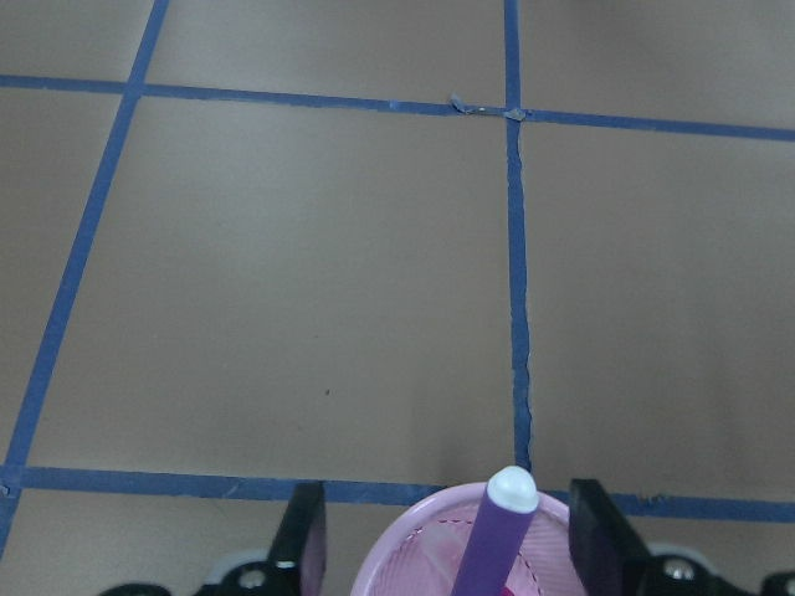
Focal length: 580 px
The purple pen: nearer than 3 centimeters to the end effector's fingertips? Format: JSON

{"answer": true}

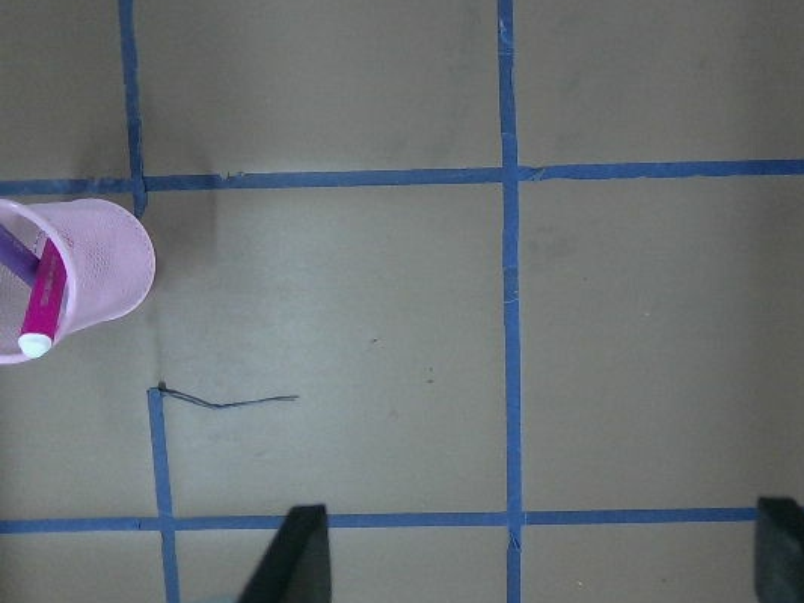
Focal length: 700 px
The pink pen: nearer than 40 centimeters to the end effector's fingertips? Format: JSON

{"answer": true}

